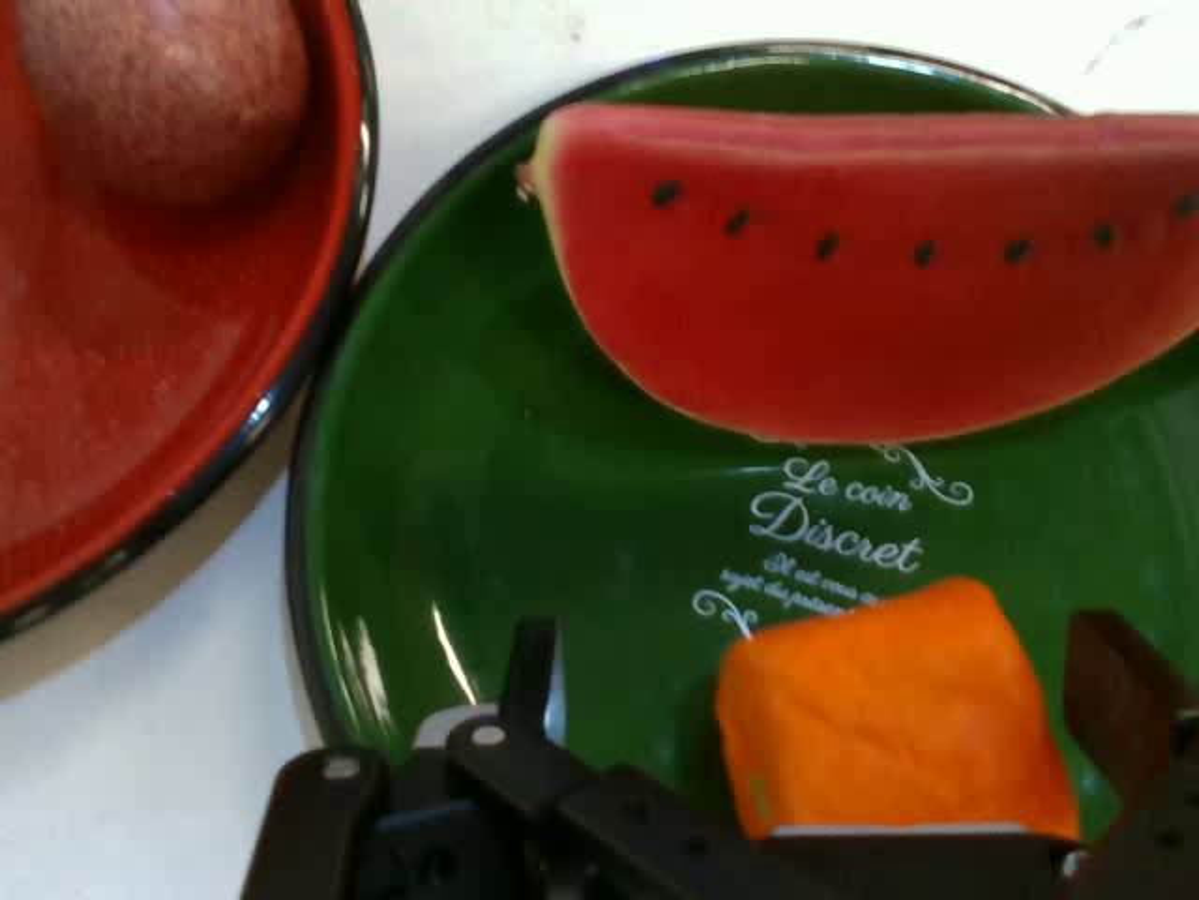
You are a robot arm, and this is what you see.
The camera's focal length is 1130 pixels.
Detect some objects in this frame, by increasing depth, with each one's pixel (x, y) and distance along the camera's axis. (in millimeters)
orange block: [928, 705]; 194 mm
watermelon slice: [842, 278]; 216 mm
reddish brown round fruit: [182, 102]; 235 mm
green plate: [469, 464]; 250 mm
red plate: [143, 353]; 263 mm

